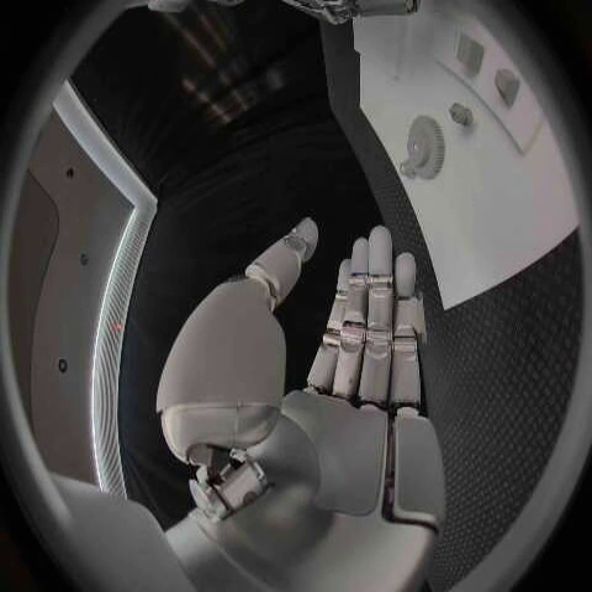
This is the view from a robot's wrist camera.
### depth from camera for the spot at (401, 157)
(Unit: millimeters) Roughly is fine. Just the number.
198

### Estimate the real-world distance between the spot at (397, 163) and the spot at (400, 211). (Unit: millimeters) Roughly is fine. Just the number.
74

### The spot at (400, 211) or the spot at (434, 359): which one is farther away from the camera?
spot at (400, 211)

